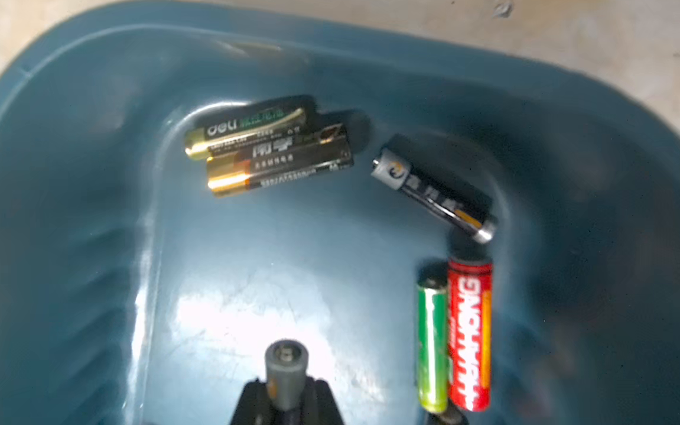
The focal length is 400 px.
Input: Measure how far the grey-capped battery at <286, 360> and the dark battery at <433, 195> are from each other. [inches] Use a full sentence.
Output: The vector from the grey-capped battery at <286, 360> to the dark battery at <433, 195> has a length of 2.9 inches.
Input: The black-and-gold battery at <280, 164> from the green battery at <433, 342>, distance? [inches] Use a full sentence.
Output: The real-world distance between the black-and-gold battery at <280, 164> and the green battery at <433, 342> is approximately 3.0 inches.
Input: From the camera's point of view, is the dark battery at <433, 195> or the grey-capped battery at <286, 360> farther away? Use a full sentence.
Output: Out of the grey-capped battery at <286, 360> and the dark battery at <433, 195>, the one further from the camera is the dark battery.
